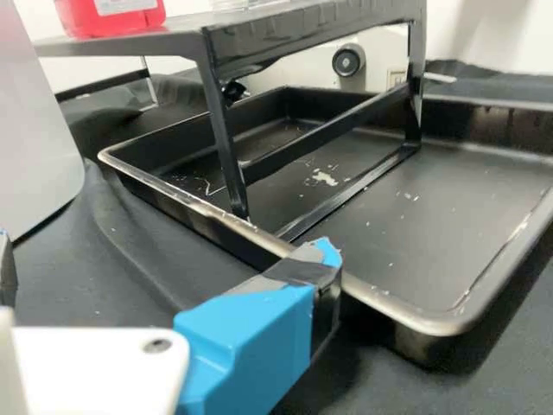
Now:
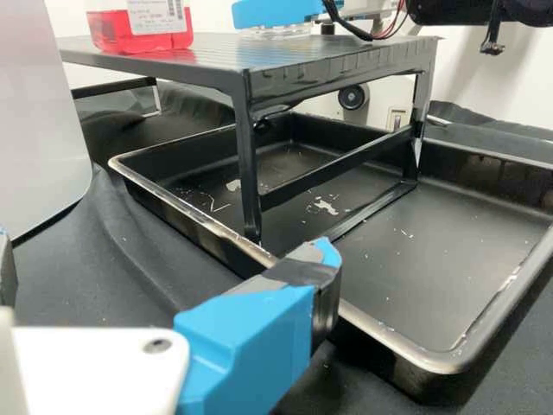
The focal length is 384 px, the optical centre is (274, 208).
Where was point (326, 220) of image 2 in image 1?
[324, 191]
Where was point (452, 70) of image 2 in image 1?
[453, 24]
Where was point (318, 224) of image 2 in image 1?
[316, 196]
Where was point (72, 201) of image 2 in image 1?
[67, 199]
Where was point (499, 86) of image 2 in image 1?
[505, 34]
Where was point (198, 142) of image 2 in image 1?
[189, 127]
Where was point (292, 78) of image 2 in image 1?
[260, 34]
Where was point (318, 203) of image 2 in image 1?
[316, 175]
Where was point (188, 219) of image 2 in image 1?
[176, 202]
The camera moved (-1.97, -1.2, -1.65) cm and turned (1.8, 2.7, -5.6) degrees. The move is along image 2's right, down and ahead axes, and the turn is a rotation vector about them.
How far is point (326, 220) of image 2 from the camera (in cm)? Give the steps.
Match in image 1: (324, 191)
Lens distortion: small
Without the rotation = (324, 191) rotated by (-1.8, -2.7, 5.6) degrees = (307, 207)
Shift in x = 307 - 326 = -19 px
Pixels from centre = 307 - 274 = 33 px
Depth = (focal length * move right - pixels from centre * move ahead) / shift = (384 * (-1.97) - 33 * (-1.65)) / (-19) = (-756.48 - (-54.45)) / (-19) = -702.03 / (-19) = 36.9 cm
